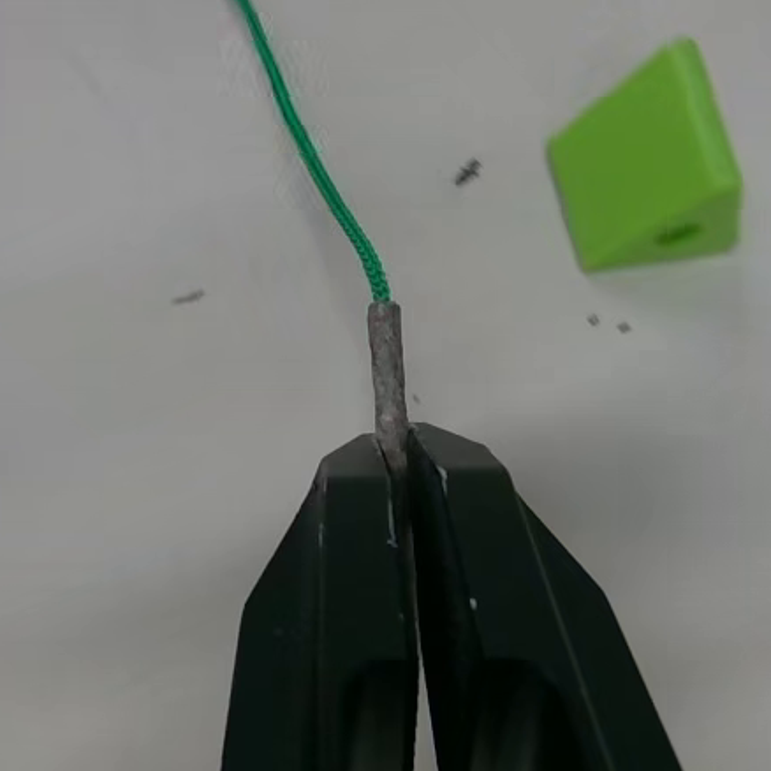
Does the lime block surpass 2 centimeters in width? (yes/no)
Yes.

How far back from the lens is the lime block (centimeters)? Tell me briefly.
Along the camera's viewing axis, the lime block is 12.4 centimeters out.

